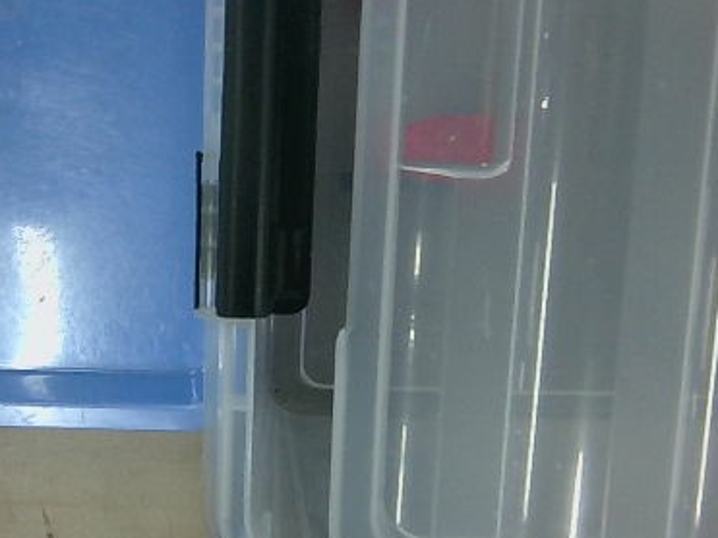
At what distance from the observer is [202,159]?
30.0 centimetres

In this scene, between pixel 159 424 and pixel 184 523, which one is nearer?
pixel 159 424

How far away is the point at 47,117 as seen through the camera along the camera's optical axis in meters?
0.441

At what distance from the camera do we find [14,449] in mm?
460

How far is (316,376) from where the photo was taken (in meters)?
0.476

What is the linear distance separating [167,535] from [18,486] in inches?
3.32

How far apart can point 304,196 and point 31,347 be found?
0.738 feet

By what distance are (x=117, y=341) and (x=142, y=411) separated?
0.041 metres

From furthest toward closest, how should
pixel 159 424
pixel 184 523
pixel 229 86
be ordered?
pixel 184 523 → pixel 159 424 → pixel 229 86

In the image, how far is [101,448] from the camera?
0.467 metres

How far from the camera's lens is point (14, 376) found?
0.452 m

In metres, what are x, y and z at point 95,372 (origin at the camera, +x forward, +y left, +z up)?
(0.460, 0.138, -0.055)

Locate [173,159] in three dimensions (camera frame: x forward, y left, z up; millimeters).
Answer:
(452, 95, 56)

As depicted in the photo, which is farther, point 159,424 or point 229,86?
point 159,424

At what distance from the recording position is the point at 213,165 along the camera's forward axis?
29.4 centimetres

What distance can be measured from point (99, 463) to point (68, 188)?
14.8 cm

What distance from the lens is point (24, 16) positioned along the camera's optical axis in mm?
433

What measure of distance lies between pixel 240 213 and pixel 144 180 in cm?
17.9

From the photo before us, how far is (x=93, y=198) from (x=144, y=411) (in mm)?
112

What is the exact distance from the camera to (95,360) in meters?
0.459

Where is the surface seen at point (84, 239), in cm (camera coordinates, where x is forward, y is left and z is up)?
(45.1, 14.2, 1.6)

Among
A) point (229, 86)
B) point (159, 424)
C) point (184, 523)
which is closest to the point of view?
point (229, 86)
